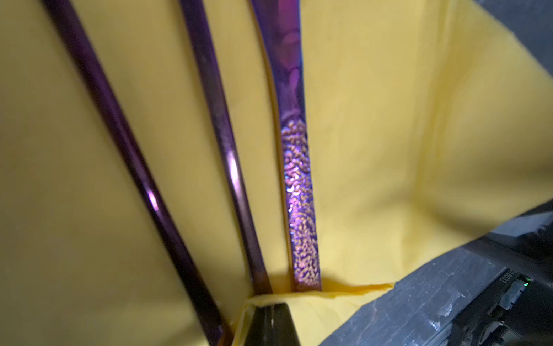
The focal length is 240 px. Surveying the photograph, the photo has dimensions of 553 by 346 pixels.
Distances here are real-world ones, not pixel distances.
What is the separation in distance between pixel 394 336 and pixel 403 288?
5.2 cm

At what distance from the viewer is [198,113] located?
0.060 m

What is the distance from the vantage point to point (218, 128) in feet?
0.208

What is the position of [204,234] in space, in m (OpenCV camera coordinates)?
(-0.022, 0.018, 0.072)

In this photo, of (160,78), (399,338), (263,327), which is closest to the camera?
(160,78)

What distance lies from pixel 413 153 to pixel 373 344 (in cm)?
14.4

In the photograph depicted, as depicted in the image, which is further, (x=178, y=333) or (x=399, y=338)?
(x=399, y=338)

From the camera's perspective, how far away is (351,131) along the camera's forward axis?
82mm

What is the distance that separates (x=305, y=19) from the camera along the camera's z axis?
6.4 centimetres

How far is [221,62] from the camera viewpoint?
0.194ft

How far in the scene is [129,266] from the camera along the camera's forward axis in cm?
6.4

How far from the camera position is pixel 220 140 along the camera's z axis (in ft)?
0.212

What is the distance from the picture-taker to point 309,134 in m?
0.077

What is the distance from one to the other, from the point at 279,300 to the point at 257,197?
4.3cm

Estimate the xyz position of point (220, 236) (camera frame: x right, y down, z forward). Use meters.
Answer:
(-0.018, 0.019, 0.075)

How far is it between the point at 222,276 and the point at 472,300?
30.0 cm

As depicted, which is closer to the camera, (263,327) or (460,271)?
(263,327)

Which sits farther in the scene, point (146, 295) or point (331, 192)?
point (331, 192)

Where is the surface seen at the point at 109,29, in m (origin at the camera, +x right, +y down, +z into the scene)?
(-0.034, -0.027, 0.048)

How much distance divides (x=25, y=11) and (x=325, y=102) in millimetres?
68

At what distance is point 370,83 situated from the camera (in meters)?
0.078

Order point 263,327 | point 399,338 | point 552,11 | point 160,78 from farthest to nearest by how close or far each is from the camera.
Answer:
point 399,338, point 552,11, point 263,327, point 160,78
